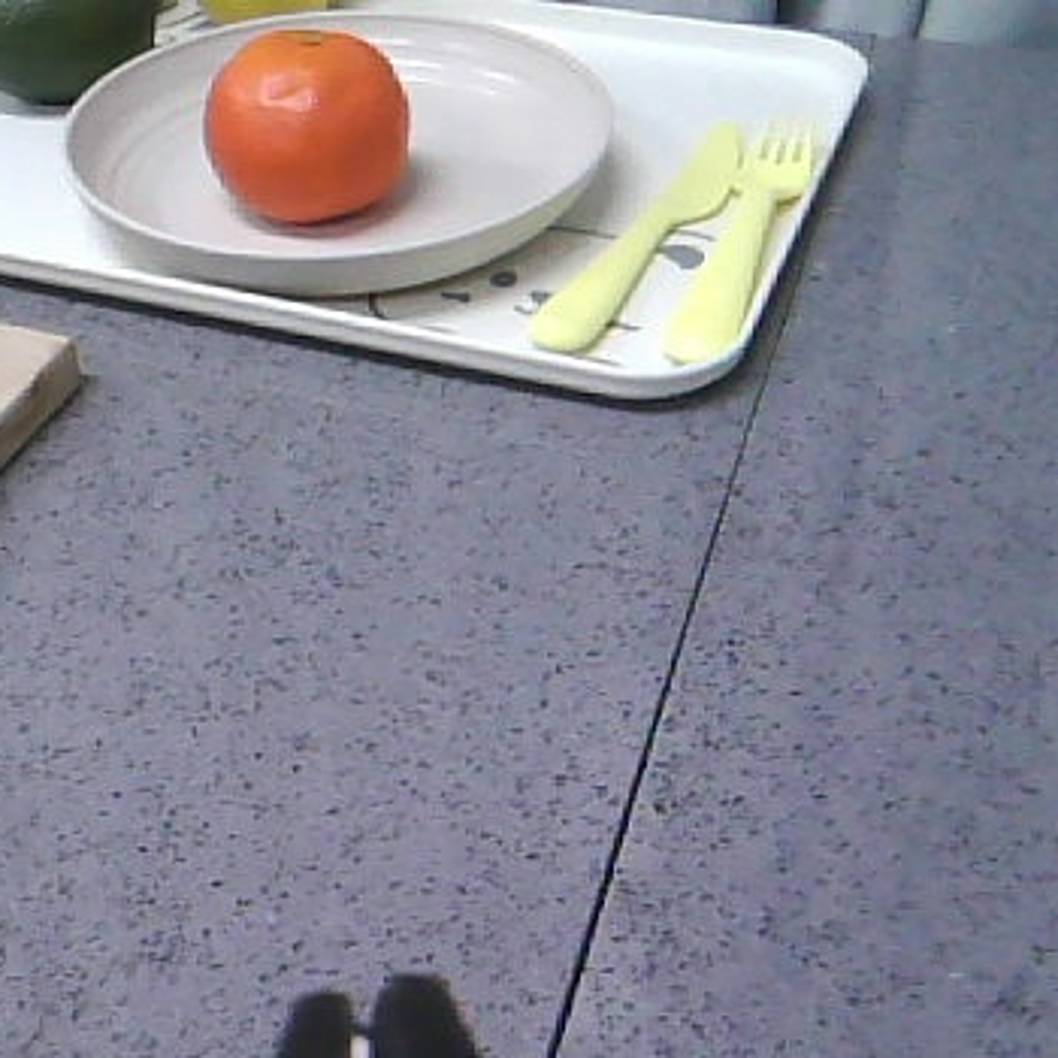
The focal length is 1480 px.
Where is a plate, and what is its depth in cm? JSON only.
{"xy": [506, 107], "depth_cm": 59.4}
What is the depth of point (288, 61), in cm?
50.2
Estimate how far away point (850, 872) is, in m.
0.333
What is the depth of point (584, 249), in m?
0.525
